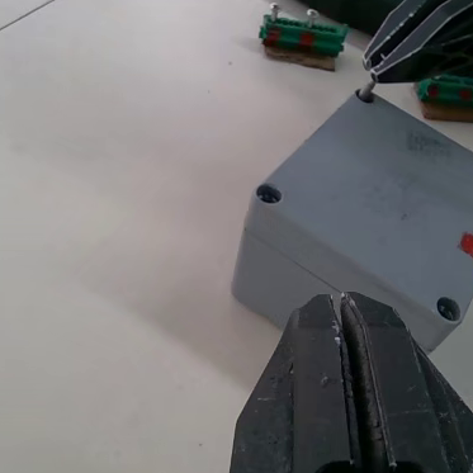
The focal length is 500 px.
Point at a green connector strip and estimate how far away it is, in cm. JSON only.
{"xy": [284, 33], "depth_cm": 26.0}
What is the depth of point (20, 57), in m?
0.23
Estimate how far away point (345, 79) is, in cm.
27.0
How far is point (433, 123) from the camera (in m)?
0.27
